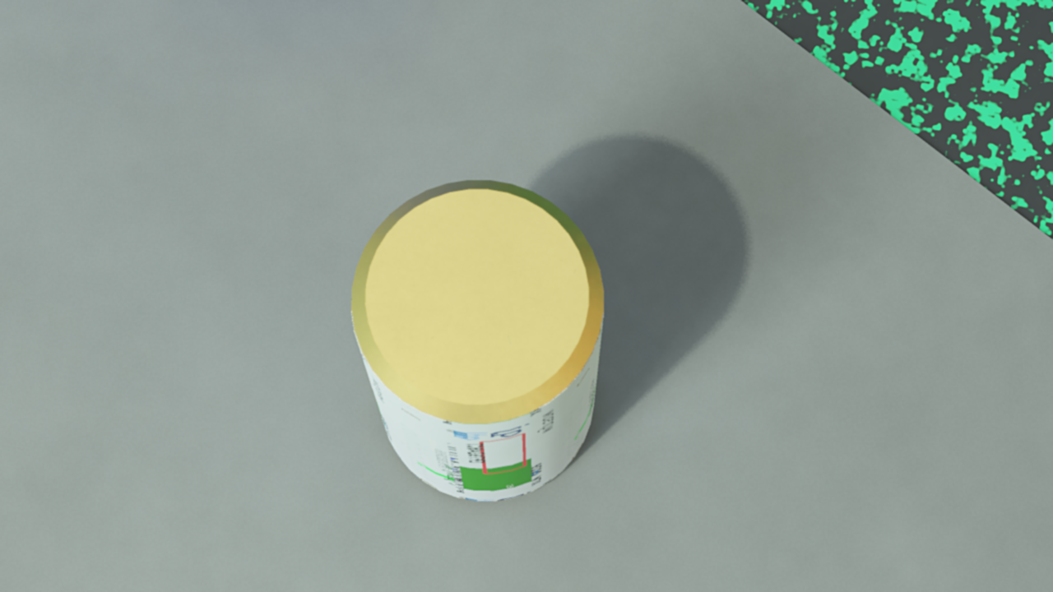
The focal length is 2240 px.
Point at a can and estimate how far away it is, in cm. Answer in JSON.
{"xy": [480, 336], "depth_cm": 57.9}
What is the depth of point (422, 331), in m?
0.579
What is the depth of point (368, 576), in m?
0.685
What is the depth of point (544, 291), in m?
0.582
